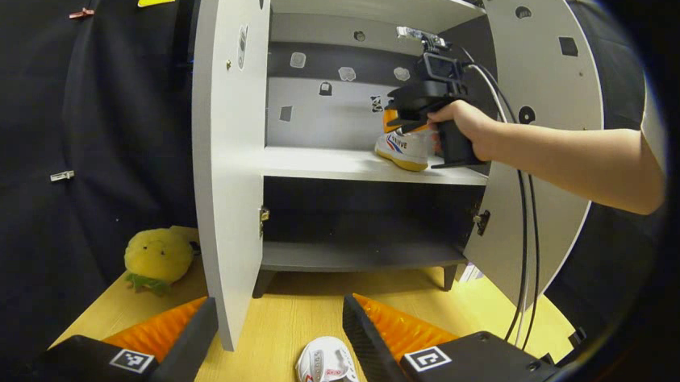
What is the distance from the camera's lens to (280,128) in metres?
0.644

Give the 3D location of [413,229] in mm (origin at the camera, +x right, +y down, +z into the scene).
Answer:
(192, 110, 639)

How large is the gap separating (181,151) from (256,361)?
670 millimetres

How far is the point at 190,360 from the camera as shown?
0.081m

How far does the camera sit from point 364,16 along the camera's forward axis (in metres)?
0.551

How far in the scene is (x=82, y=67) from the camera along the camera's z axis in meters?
0.423

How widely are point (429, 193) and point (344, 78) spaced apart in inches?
16.95

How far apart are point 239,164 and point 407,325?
0.696ft

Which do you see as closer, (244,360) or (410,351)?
(410,351)

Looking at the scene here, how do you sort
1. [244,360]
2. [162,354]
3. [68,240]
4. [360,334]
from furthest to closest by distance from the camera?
[68,240] > [244,360] > [360,334] > [162,354]

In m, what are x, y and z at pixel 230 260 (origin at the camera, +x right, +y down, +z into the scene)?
(-0.103, 0.079, 0.225)

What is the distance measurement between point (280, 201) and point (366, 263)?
323 mm

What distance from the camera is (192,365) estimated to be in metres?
0.080

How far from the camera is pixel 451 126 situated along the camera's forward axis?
1.068ft

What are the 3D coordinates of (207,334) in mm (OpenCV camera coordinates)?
(-69, 97, 113)

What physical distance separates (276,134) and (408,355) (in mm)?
647

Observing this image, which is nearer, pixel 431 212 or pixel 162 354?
pixel 162 354

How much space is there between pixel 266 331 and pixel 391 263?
0.279 m

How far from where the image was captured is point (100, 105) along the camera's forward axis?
0.523m

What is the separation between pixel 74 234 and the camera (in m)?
0.521

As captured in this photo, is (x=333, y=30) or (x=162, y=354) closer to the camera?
(x=162, y=354)

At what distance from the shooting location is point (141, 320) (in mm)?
331

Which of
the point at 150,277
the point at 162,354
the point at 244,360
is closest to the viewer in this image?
the point at 162,354
